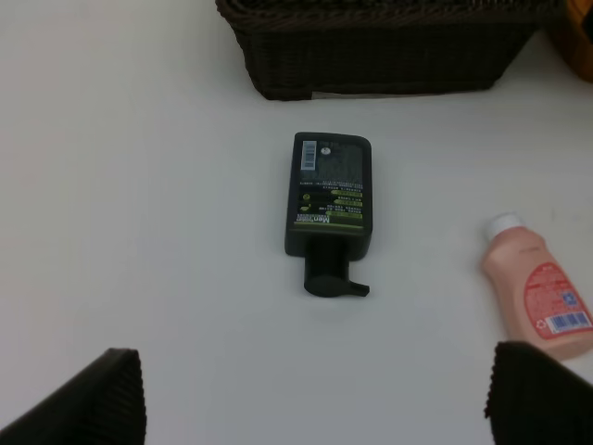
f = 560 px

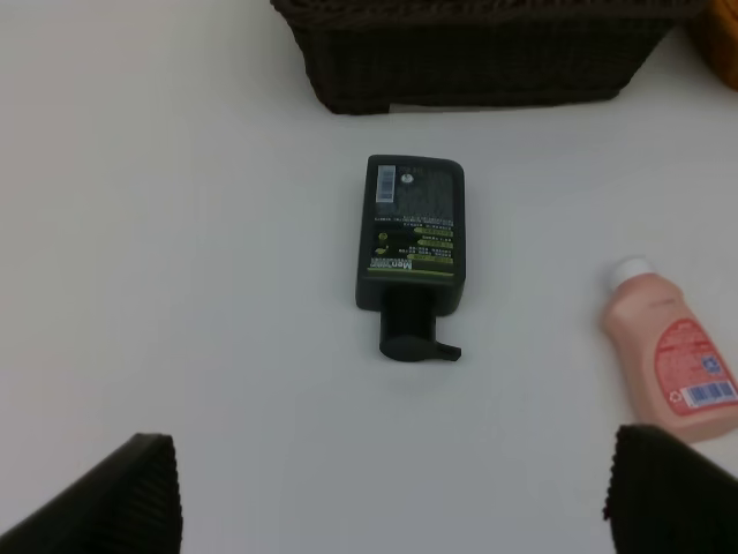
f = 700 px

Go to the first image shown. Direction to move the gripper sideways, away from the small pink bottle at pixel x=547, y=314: left.
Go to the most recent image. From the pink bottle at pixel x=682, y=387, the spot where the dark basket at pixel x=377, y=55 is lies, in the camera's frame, 161 millimeters left, 207 millimeters up and 97 millimeters forward.
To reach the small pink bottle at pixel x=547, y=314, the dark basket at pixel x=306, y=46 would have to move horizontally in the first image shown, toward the right.
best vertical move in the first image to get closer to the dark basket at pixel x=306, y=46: up
